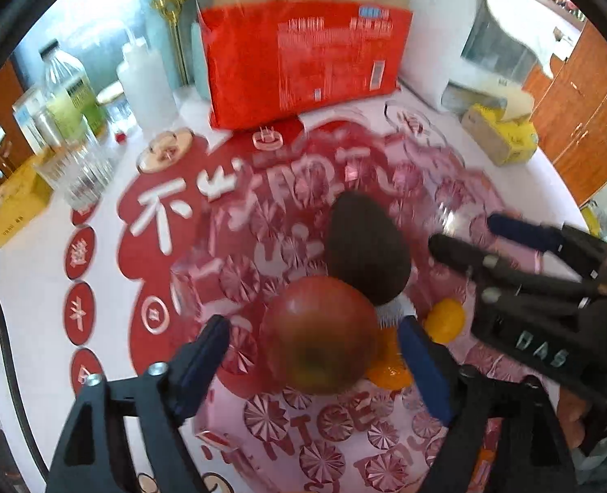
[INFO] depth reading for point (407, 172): 8 inches.
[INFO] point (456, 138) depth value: 12 inches.
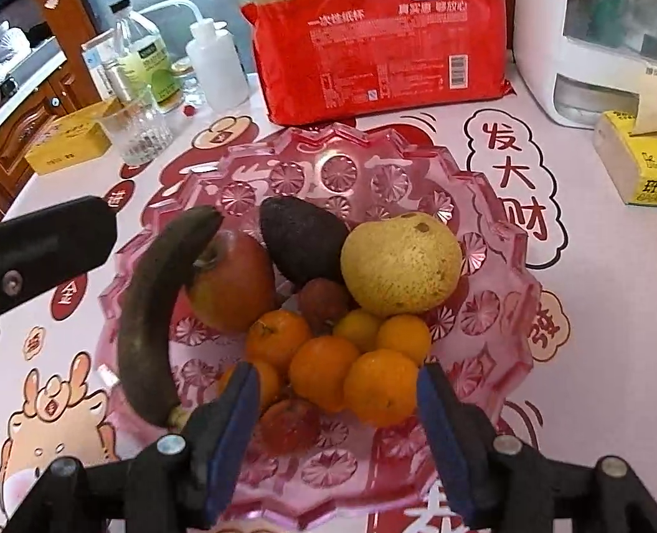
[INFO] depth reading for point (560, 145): 13 inches.
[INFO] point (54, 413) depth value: 10 inches.
